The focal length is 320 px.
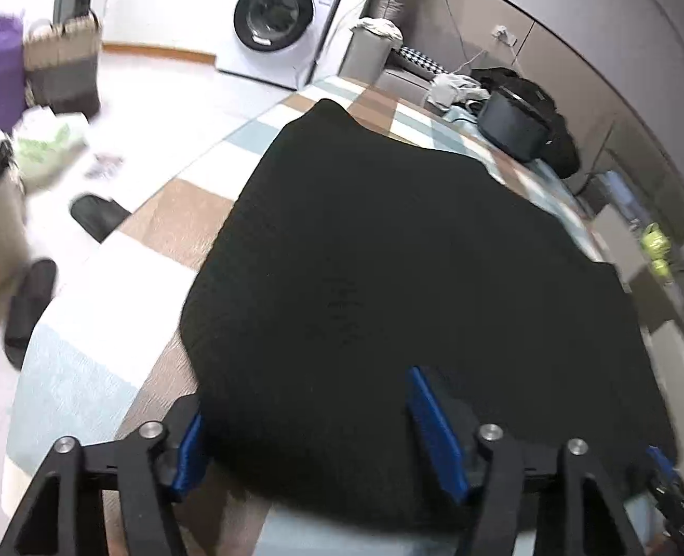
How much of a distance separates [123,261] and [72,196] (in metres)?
0.98

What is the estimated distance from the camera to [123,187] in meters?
0.85

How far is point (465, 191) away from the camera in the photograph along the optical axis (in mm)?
352

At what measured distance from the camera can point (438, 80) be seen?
4.995 ft

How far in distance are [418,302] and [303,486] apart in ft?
0.43

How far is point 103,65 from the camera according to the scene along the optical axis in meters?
1.52

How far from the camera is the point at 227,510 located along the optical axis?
4.07 inches

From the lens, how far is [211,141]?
1174 millimetres

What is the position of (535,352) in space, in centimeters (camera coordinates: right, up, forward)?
(15.3, -5.7, 21.5)

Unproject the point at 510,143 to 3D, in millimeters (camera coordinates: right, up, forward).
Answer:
(709, 560, 1127)

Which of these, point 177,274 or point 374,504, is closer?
point 374,504

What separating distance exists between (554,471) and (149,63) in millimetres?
2729

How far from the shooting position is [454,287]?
0.748 feet

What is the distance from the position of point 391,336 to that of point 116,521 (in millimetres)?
167

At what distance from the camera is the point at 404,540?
0.12 metres

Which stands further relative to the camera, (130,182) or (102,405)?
(130,182)

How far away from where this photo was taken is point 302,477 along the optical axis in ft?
0.38

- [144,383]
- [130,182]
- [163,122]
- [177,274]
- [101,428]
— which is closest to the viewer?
[101,428]

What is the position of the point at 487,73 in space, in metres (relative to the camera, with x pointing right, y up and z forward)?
(1.066, 1.465, 1.789)

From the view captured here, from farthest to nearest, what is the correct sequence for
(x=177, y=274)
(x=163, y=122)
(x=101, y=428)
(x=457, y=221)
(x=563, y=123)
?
(x=563, y=123) → (x=163, y=122) → (x=457, y=221) → (x=177, y=274) → (x=101, y=428)

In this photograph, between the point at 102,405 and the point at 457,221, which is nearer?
the point at 102,405

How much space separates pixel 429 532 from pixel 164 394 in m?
0.15

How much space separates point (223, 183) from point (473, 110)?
173.2 centimetres
